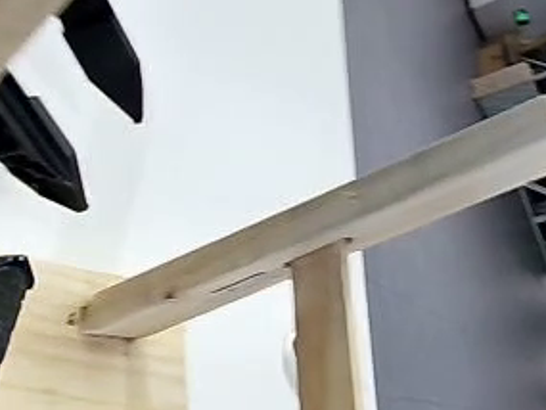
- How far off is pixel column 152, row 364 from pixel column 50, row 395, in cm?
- It's about 6.6 centimetres.
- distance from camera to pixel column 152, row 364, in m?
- About 0.321 metres from the camera.
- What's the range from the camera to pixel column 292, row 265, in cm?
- It's roughly 23.4 centimetres from the lens.
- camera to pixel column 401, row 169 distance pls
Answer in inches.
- Close to 8.1 inches.
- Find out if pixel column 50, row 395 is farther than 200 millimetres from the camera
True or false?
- true
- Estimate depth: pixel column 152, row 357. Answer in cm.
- The depth is 32.3 centimetres.
